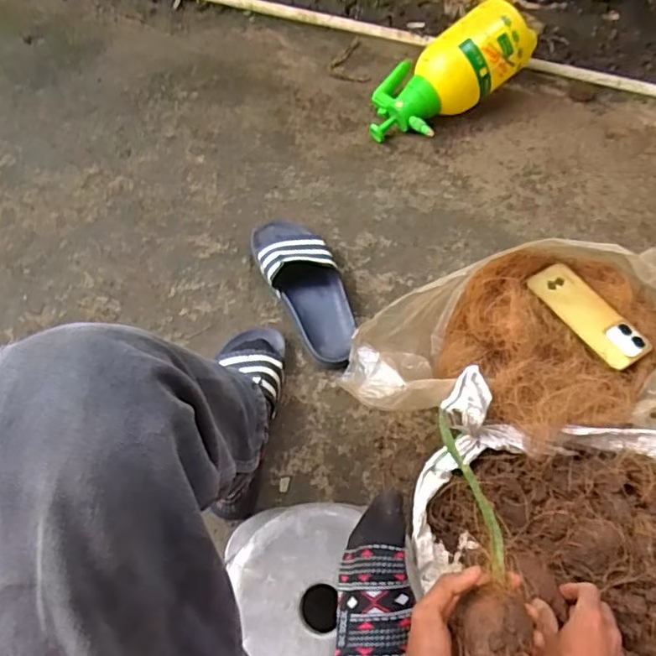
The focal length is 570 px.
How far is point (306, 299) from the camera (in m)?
0.805
